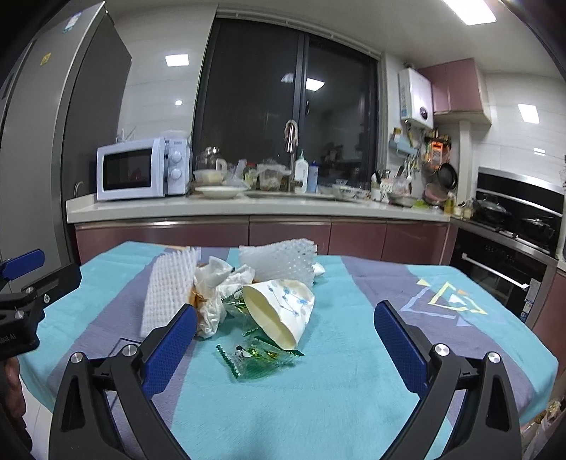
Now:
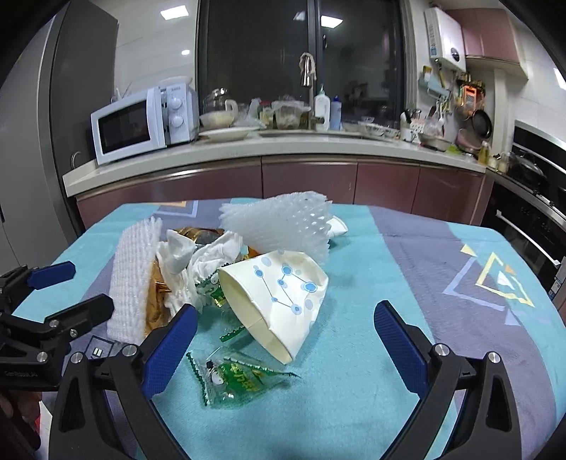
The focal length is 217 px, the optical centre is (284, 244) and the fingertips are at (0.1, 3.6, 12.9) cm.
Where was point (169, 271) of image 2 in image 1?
[206, 286]
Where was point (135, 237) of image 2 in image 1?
[177, 261]
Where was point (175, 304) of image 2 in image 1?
[207, 311]
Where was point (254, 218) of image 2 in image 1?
[263, 256]
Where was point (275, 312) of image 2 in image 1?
[283, 313]
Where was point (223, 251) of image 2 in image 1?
[241, 278]
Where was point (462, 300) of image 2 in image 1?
[416, 314]
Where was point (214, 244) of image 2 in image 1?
[234, 273]
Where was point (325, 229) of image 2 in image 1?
[312, 264]
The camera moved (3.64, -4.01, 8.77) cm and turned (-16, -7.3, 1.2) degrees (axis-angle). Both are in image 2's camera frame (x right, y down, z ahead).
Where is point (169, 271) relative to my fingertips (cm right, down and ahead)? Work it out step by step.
In image 1: (206, 286)
Lens distortion: too large to triangulate
Estimated depth ≈ 16.1 cm
Right of the camera ≈ -9.6 cm
Down from the camera ≈ 2.2 cm
Offset = (right, down, depth) - fingertips = (-9.6, 2.2, 16.1) - (0.1, 3.6, 12.9) = (-9.7, -1.4, 3.2) cm
Would closing now pinch that exact spot? no
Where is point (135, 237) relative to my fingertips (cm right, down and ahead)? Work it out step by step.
In image 1: (177, 261)
Lens distortion: too large to triangulate
Estimated depth ≈ 17.2 cm
Right of the camera ≈ -14.2 cm
Down from the camera ≈ -0.7 cm
Offset = (right, down, depth) - fingertips = (-14.2, -0.7, 17.2) - (0.1, 3.6, 12.9) = (-14.3, -4.3, 4.3) cm
Would closing now pinch that exact spot? no
